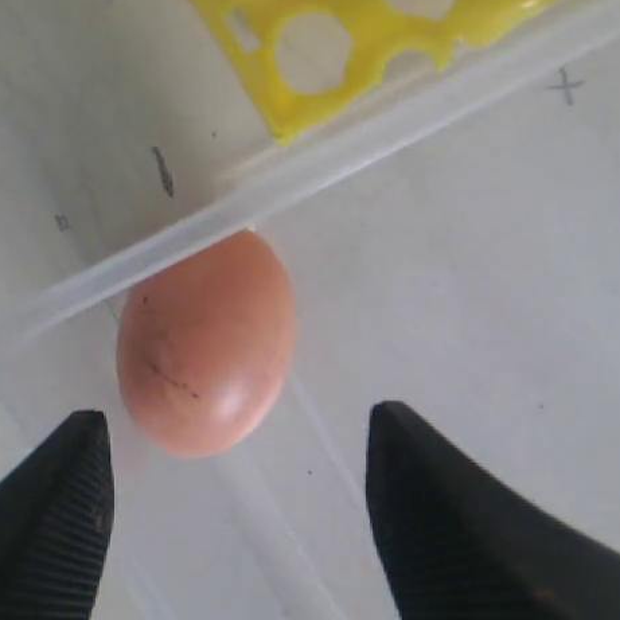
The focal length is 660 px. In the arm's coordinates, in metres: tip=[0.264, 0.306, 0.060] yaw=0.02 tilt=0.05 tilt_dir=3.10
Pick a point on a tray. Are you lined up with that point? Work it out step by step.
Tray: at (273, 96)
Spot straight below the gripper: (240, 388)
Gap right in the picture ≈ 0.005 m
Gap up in the picture ≈ 0.059 m
Picture right, in the arm's axes = (cos(yaw), sin(yaw)) = (cos(0.02), sin(0.02)) = (1.000, 0.020)
Picture up, in the arm's axes = (-sin(yaw), cos(yaw)) = (-0.020, 1.000)
Move = gap right × picture right + gap up × picture up = 0.005 × (1.000, 0.020) + 0.059 × (-0.020, 1.000) = (0.004, 0.059) m
New position = tip + move = (0.264, 0.306) + (0.004, 0.059) = (0.268, 0.365) m
Length of the move = √(0.004² + 0.059²) = 0.059 m
Lined up (within 0.02 m)? 0.059 ≥ 0.02, so no
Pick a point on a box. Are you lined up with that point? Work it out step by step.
Box: at (163, 250)
Spot straight below the gripper: (240, 388)
Gap right in the picture ≈ -0.023 m
Gap up in the picture ≈ 0.014 m
Picture right, in the arm's axes = (cos(yaw), sin(yaw)) = (cos(0.02), sin(0.02)) = (1.000, 0.020)
Picture up, in the arm's axes = (-sin(yaw), cos(yaw)) = (-0.020, 1.000)
Move = gap right × picture right + gap up × picture up = -0.023 × (1.000, 0.020) + 0.014 × (-0.020, 1.000) = (-0.023, 0.014) m
New position = tip + move = (0.264, 0.306) + (-0.023, 0.014) = (0.241, 0.320) m
Length of the move = √((-0.023)² + 0.014²) = 0.027 m
Lined up (within 0.02 m)? 0.027 ≥ 0.02, so no
